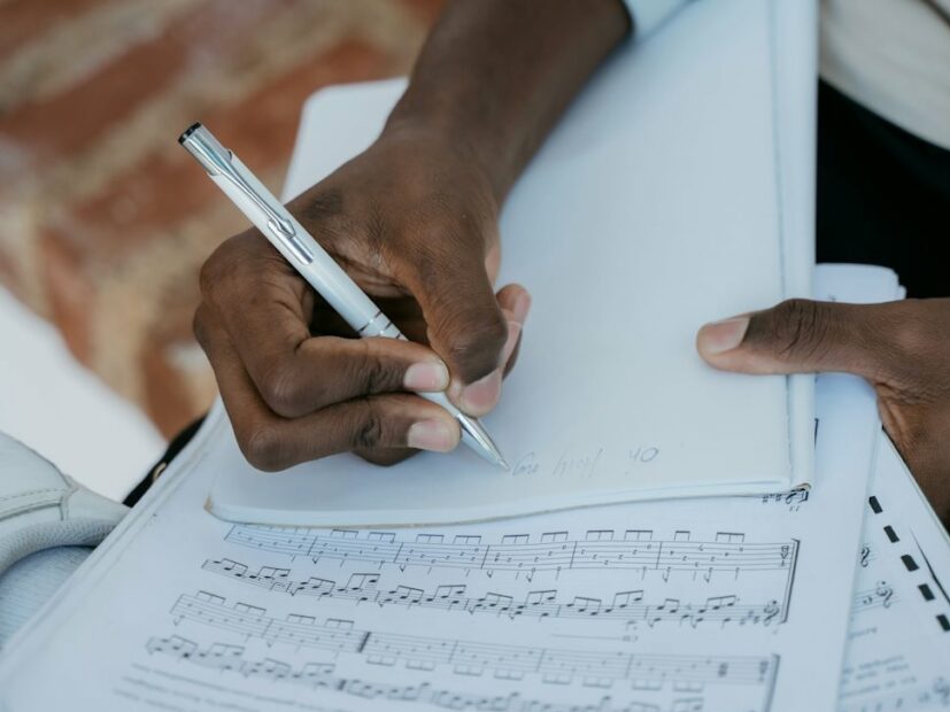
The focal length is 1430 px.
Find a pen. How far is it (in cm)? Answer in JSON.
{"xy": [314, 263], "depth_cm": 43.3}
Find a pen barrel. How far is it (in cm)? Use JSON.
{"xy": [306, 254], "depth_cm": 43.3}
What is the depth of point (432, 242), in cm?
45.4
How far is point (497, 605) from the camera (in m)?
0.412
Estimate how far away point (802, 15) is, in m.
0.519
